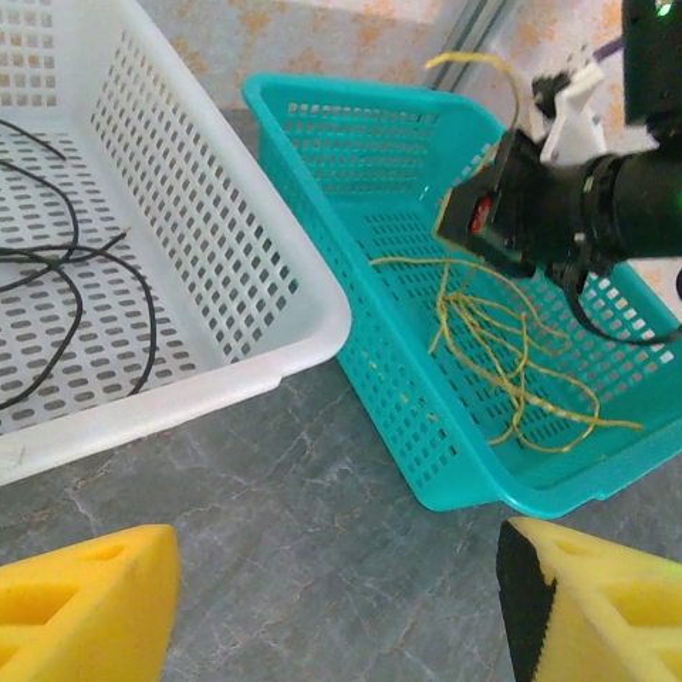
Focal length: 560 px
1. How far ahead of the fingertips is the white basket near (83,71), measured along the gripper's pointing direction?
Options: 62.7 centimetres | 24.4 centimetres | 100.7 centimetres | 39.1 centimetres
39.1 centimetres
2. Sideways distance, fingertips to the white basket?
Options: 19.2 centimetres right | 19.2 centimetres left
19.2 centimetres left
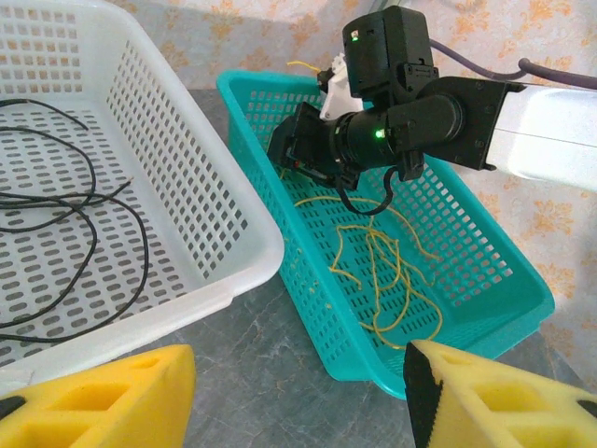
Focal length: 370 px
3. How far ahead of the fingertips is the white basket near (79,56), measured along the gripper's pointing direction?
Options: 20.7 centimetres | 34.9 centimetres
34.9 centimetres
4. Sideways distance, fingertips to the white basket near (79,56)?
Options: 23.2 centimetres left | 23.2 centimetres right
23.2 centimetres left
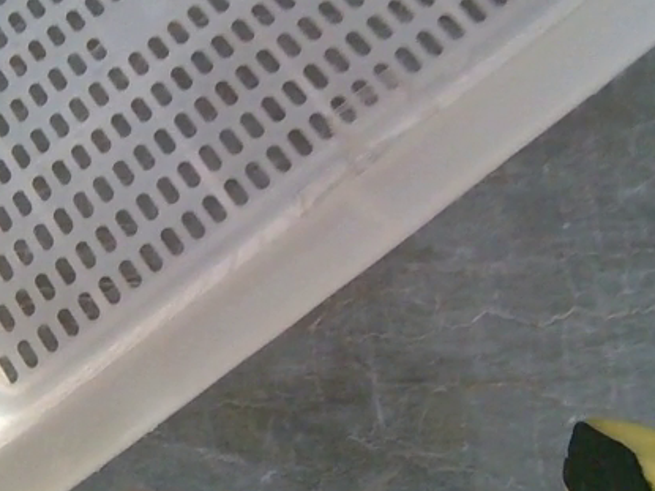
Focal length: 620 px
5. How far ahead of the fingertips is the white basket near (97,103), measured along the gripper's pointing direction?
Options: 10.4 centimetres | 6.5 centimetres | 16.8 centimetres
16.8 centimetres
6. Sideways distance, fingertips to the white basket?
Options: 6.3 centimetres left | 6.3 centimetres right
6.3 centimetres left
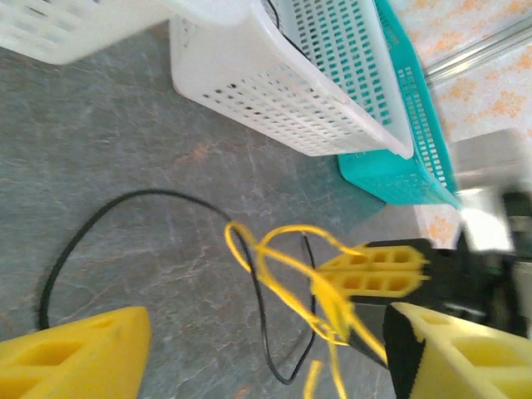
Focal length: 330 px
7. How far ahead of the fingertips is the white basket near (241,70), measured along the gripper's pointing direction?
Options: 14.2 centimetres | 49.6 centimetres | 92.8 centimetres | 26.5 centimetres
14.2 centimetres
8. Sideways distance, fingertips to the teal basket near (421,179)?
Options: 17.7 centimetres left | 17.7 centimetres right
17.7 centimetres right
